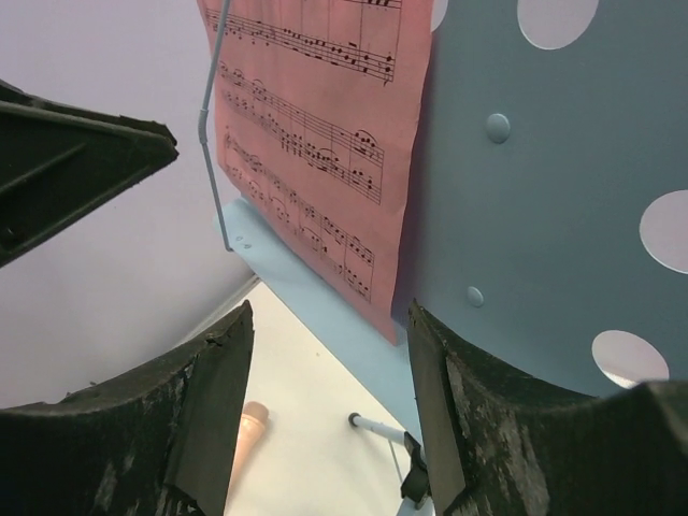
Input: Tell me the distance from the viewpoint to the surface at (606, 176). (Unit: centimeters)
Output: 10.2 centimeters
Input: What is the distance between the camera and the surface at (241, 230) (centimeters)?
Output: 30.7 centimeters
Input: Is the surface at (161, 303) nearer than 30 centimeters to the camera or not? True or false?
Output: false
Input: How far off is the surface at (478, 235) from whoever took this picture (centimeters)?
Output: 14.4 centimeters
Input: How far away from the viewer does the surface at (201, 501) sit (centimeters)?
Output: 9.4 centimeters
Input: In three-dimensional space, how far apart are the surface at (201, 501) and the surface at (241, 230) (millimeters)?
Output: 230 millimeters
